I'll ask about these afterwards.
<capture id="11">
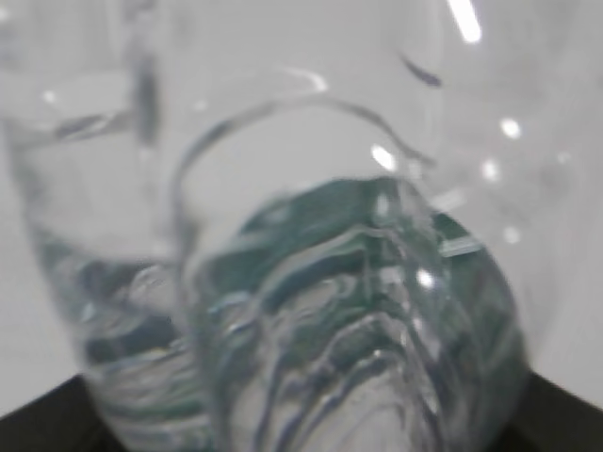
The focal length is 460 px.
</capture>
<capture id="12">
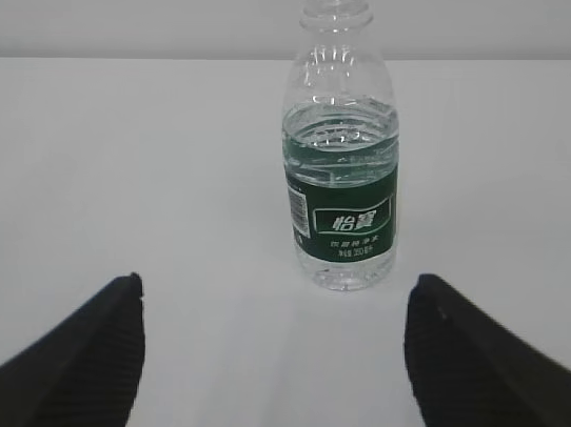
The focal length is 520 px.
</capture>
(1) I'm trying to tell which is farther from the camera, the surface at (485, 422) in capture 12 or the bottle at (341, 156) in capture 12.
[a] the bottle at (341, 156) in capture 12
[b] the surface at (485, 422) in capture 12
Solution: [a] the bottle at (341, 156) in capture 12
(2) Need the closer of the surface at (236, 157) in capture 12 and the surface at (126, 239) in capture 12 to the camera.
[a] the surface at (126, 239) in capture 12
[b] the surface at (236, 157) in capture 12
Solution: [a] the surface at (126, 239) in capture 12
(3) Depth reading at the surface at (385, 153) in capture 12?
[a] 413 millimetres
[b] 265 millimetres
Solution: [b] 265 millimetres
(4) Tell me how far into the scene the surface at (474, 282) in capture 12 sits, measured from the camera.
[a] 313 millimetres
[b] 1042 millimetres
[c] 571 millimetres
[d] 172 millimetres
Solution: [a] 313 millimetres
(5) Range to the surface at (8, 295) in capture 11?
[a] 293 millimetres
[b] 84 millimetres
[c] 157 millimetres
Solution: [a] 293 millimetres
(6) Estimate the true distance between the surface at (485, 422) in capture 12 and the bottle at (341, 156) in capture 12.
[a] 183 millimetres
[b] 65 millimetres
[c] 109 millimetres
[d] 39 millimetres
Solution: [a] 183 millimetres
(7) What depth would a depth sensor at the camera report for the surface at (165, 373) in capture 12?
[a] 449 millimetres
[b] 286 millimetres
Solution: [b] 286 millimetres
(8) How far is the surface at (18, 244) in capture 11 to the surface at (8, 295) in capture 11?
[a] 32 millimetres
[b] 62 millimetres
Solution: [a] 32 millimetres
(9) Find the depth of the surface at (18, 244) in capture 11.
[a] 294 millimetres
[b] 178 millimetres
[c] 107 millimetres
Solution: [a] 294 millimetres
